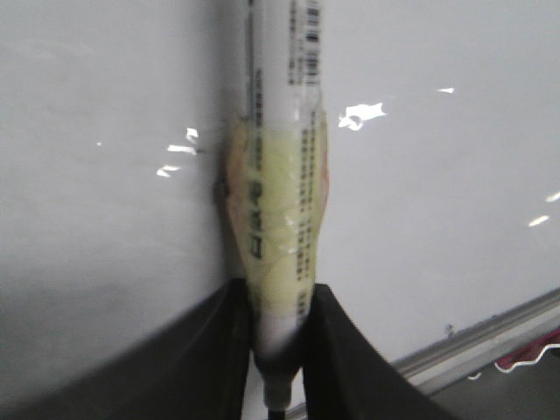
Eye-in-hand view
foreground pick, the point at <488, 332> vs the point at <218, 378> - The point at <218, 378>
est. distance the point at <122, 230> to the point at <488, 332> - 15.1 centimetres
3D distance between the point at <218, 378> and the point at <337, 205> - 7.1 centimetres
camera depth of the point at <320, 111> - 9.2 centimetres
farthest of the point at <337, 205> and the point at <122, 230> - The point at <337, 205>
